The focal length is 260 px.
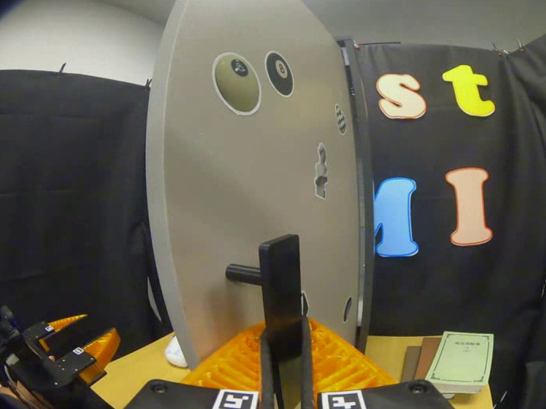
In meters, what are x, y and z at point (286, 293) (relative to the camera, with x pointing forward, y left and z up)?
(0.118, -0.006, -0.050)

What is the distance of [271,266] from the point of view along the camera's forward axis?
111 millimetres

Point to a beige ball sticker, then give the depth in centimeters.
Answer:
(236,82), 14.8 centimeters

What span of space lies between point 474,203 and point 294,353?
860 mm

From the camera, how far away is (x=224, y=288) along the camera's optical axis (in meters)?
0.13

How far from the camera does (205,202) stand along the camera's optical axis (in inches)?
4.96

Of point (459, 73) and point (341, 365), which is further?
point (459, 73)

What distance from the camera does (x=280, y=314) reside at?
112 mm

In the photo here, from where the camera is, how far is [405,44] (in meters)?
0.76

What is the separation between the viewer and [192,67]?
0.375 ft

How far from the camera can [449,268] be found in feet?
2.22

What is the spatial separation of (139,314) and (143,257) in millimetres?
291

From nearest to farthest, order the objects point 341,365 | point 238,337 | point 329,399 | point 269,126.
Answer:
point 329,399, point 341,365, point 238,337, point 269,126

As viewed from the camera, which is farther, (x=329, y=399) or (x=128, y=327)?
(x=128, y=327)

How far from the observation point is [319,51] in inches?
11.51

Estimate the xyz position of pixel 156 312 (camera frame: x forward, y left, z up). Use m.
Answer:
(0.950, 0.530, -0.535)

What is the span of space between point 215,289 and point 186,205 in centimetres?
5.3

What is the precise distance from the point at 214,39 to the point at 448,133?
0.88 m

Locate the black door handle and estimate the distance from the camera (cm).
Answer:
[280,289], 11.4 cm
